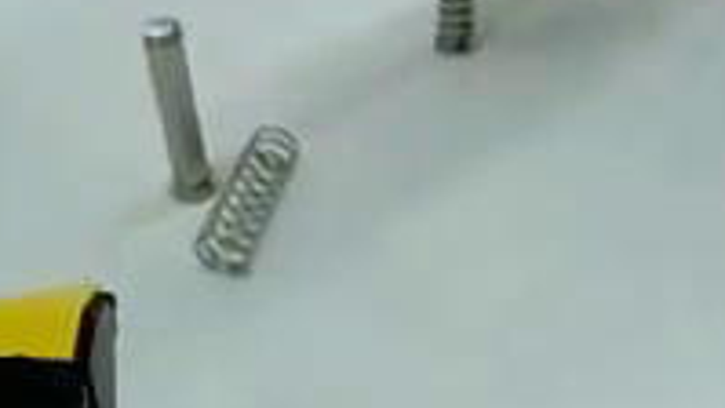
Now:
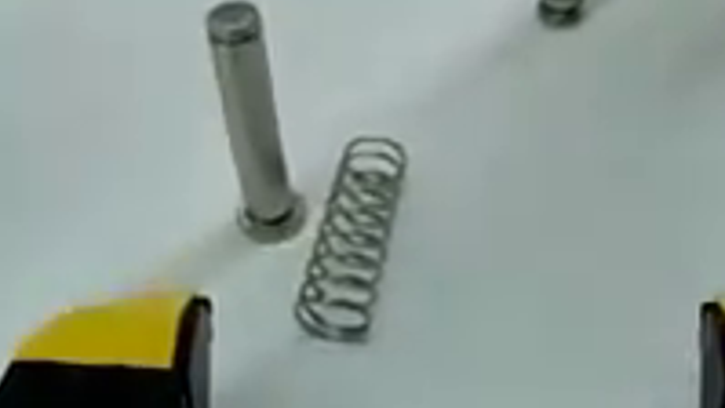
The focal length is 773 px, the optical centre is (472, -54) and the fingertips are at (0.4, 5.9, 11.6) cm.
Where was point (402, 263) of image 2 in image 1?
[287, 225]
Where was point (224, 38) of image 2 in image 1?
[155, 42]
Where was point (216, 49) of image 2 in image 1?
[150, 50]
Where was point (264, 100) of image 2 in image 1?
[185, 93]
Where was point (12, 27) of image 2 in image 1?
[6, 38]
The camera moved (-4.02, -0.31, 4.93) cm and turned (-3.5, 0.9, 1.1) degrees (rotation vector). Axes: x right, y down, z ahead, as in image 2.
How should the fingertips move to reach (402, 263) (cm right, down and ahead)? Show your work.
In image 1: (287, 225)
Lens distortion: too large to triangulate
Depth by eye ≈ 16.3 cm
Right of the camera ≈ -1.6 cm
Down from the camera ≈ 7.1 cm
Offset = (right, down, depth) - fingertips = (-1.6, 7.1, 16.3) - (0.4, 5.9, 11.6) = (-2.0, 1.2, 4.7) cm
Would closing now pinch that exact spot? no
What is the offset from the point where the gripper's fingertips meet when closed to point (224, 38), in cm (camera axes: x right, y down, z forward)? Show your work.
In image 1: (155, 42)
Lens distortion: too large to triangulate
Depth by eye ≈ 14.4 cm
Right of the camera ≈ -4.8 cm
Down from the camera ≈ 1.8 cm
Offset = (right, down, depth) - fingertips = (-4.8, 1.8, 14.4) - (0.4, 5.9, 11.6) = (-5.2, -4.1, 2.8) cm
Would closing now pinch that exact spot? no
